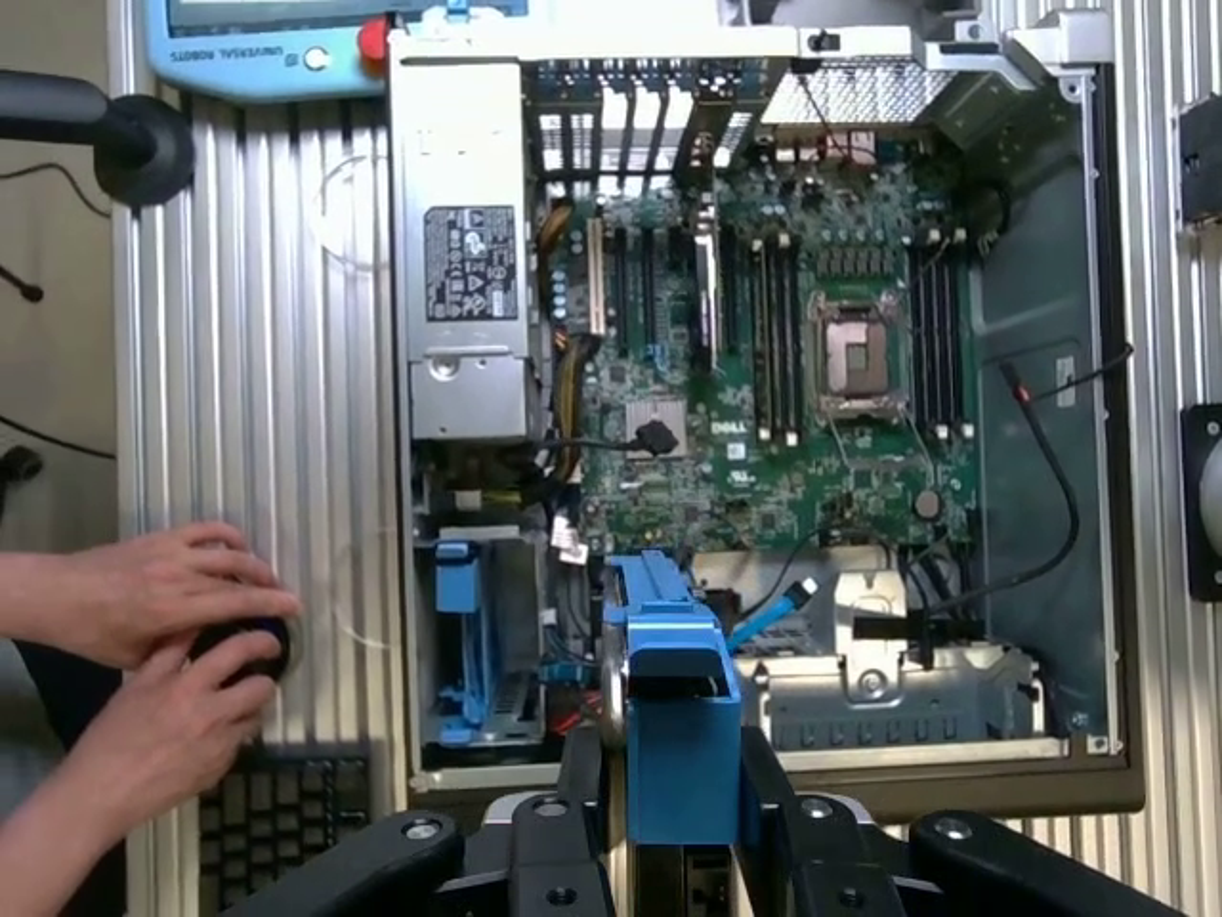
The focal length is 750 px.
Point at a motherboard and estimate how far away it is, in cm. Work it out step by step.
Pixel: (778, 316)
Endpoints: (748, 168), (776, 549)
Apparent size = √((776 − 748)² + (549 − 168)²) = 382 px
Real size ≈ 29.2 cm
Distance from the camera = focal length × real size ÷ apparent size = 750 × 29.2 ÷ 382 = 57.3 cm
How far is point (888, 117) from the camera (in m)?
0.53
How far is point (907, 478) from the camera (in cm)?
57.7
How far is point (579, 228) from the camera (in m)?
0.56
